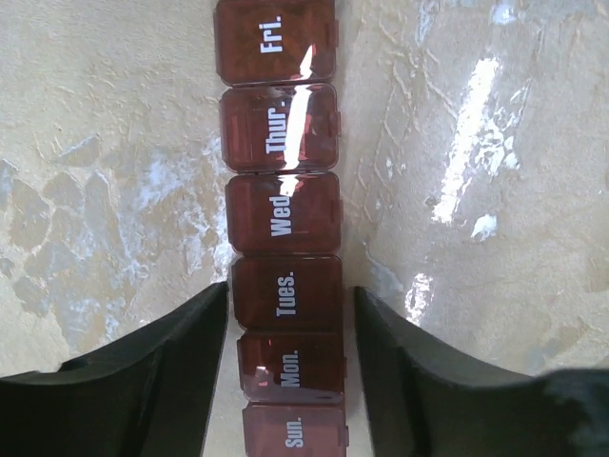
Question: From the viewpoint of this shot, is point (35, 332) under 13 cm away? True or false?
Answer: false

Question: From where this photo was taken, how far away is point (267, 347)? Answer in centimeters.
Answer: The camera's distance to point (267, 347) comes out to 13.4 cm.

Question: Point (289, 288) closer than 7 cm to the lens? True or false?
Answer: false

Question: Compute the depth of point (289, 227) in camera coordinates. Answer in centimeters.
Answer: The camera depth at point (289, 227) is 12.7 cm.

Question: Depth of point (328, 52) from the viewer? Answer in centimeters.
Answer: Point (328, 52) lies at roughly 11.9 cm from the camera.

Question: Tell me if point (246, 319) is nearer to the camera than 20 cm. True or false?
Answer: true

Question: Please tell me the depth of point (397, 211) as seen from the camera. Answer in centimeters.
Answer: Seen from the camera, point (397, 211) lies at a depth of 14.6 cm.

